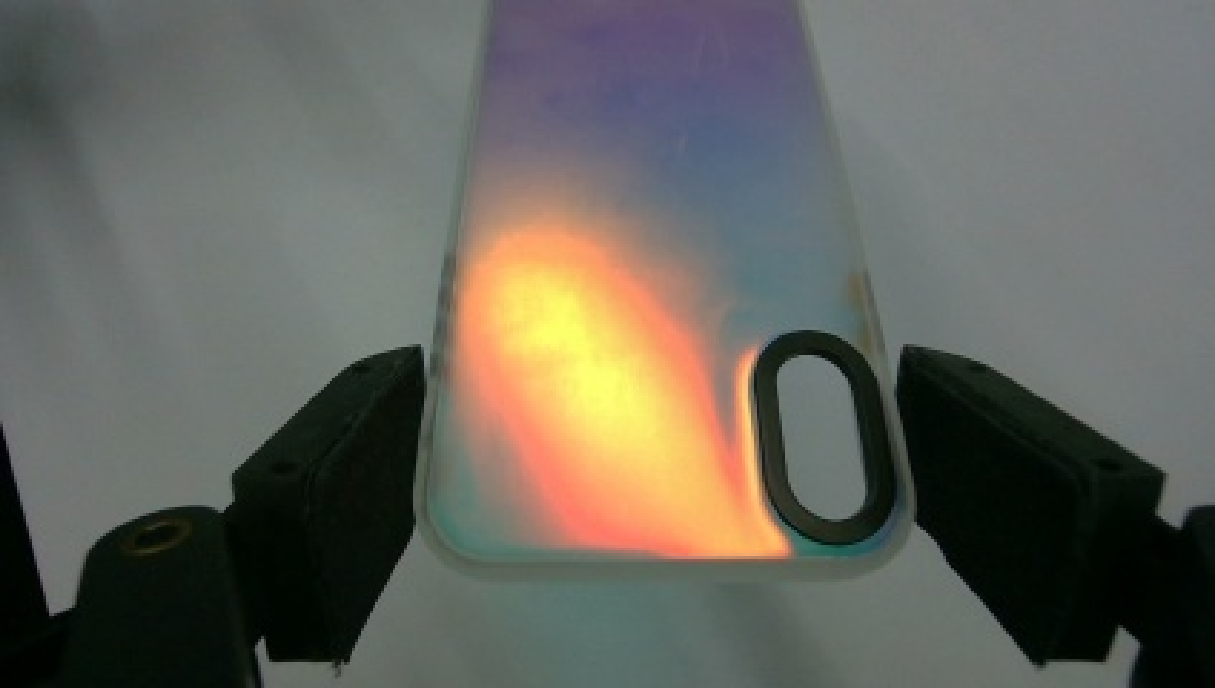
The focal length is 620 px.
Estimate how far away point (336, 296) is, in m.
0.20
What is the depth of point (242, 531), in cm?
6.4
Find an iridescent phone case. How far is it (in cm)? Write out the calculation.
Location: (654, 262)
Edges: (445, 289), (866, 289)
Size in pixels = 866 - 445 = 421 px
Real size ~ 6.2 cm
Distance from the camera = focal length * real size / size in pixels = 620 * 6.2 / 421 = 9.1 cm
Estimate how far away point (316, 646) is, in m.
0.07
